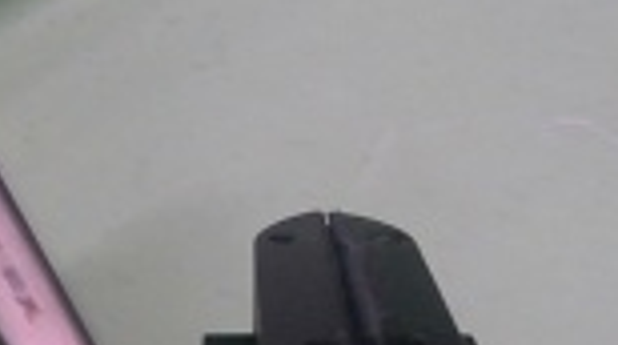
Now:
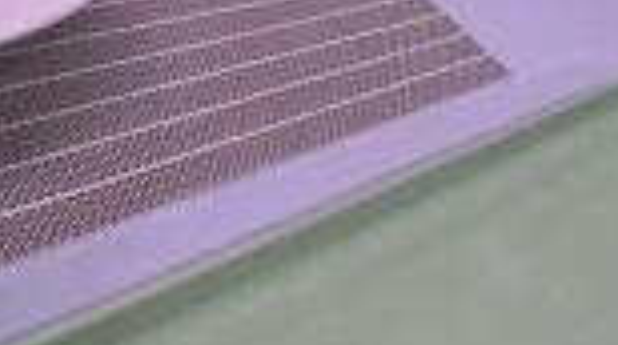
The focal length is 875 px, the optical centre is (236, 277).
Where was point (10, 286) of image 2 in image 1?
out of view
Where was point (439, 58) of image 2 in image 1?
out of view
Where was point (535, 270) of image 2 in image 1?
out of view
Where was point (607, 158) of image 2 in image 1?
out of view
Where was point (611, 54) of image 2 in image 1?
out of view
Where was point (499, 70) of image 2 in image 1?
out of view
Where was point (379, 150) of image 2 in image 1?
out of view
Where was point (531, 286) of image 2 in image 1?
out of view
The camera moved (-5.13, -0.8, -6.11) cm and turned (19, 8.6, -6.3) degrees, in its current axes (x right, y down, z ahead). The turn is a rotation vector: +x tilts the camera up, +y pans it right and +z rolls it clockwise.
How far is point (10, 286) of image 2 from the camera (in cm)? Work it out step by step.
Match in image 1: out of view, so can't triangulate
Estimated depth ≈ 19.0 cm
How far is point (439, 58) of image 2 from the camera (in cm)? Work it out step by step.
Match in image 1: out of view, so can't triangulate
Estimated depth ≈ 32.5 cm
